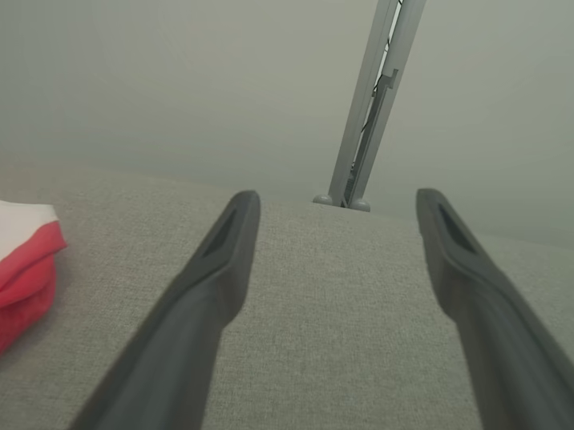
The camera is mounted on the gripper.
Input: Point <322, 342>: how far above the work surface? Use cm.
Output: 0.0
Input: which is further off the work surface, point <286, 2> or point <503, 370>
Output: point <286, 2>
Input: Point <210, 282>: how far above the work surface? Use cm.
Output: 14.6
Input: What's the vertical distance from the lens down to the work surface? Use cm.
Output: 19.8
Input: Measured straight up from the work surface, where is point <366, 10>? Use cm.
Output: 22.4
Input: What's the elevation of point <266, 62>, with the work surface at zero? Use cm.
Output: 10.6
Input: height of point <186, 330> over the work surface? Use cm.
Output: 14.3
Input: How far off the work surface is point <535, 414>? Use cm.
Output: 15.6
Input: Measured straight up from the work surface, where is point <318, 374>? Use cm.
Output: 0.0
